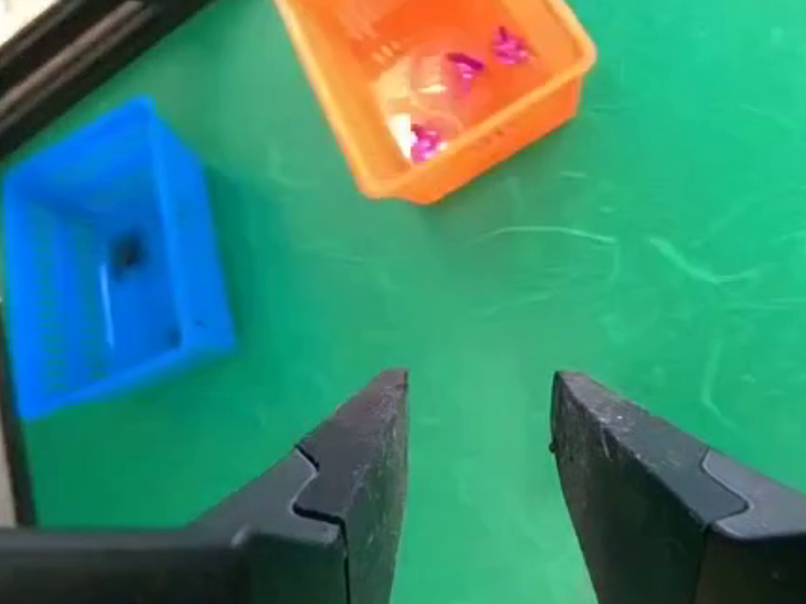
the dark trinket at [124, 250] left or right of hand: Left.
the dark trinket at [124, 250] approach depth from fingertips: 27.7 cm.
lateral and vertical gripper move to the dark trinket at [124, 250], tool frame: 21.0 cm to the left, 4.9 cm down.
